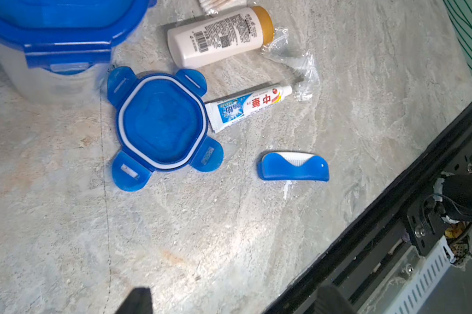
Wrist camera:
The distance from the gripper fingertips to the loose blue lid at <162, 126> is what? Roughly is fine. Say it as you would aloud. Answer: Twenty-one centimetres.
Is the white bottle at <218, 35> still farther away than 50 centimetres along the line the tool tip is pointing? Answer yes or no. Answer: No.
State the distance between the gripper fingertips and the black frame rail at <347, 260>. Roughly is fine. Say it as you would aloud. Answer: Thirty-three centimetres.
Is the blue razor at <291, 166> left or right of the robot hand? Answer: Right.
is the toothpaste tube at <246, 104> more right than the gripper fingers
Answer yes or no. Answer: Yes.
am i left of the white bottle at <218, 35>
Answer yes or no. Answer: No.
